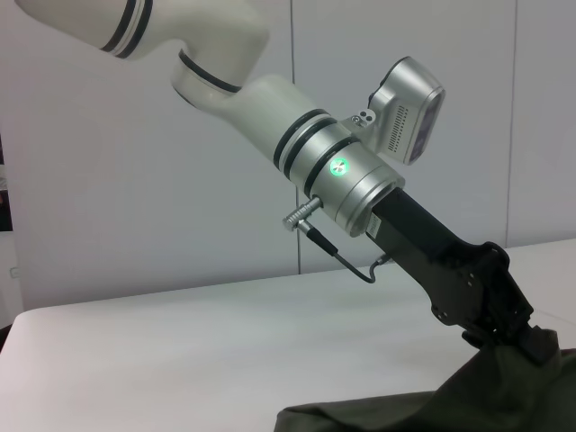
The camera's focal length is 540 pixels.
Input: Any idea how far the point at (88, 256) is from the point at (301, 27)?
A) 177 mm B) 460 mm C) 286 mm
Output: B
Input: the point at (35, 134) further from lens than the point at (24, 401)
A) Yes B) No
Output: A
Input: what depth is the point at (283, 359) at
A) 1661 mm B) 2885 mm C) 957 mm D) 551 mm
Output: D
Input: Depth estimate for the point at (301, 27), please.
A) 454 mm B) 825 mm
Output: B
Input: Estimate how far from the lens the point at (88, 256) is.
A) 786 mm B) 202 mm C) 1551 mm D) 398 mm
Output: A
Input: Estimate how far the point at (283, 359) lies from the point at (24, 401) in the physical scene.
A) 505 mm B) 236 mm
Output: B
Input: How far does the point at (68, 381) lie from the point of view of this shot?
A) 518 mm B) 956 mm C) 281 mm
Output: A
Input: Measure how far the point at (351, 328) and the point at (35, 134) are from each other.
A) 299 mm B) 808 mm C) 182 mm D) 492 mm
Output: D
